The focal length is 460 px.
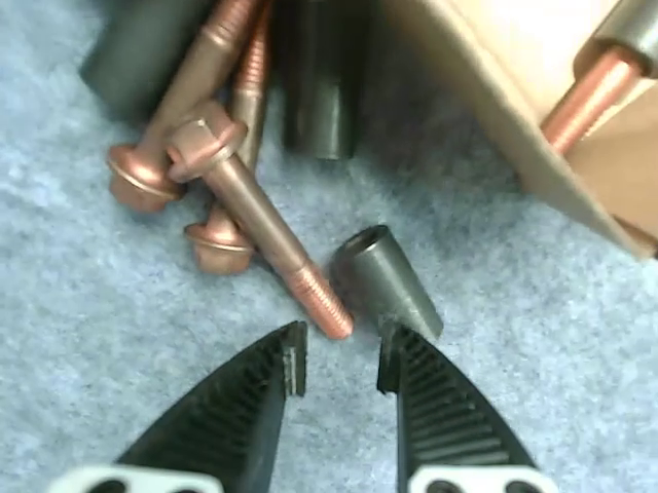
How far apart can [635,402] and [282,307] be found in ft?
0.399

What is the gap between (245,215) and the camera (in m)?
0.111

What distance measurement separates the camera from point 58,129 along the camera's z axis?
12.2 cm

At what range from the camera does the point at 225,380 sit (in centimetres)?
9.9

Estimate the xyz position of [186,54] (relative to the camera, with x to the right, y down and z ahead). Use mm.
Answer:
(-35, -43, 105)

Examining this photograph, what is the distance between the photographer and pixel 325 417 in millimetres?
155

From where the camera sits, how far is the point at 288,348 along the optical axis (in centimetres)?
11.1

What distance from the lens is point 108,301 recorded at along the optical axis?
139mm

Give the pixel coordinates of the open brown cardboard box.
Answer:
(483, 112)

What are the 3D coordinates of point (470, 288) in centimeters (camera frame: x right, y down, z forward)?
(3.9, 1.2, 13.9)

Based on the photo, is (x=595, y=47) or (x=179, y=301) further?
(x=179, y=301)

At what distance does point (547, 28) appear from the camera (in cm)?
11.3

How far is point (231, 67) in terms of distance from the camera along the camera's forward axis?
10.7 cm

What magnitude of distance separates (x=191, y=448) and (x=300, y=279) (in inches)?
2.08

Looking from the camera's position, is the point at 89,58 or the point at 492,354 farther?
the point at 492,354

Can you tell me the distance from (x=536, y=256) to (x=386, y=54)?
7.1 centimetres

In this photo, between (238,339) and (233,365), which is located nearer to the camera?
(233,365)

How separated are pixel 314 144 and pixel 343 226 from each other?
31 millimetres

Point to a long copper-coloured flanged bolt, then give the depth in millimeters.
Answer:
(247, 206), 110 millimeters

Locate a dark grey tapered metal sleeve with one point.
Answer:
[386, 277]
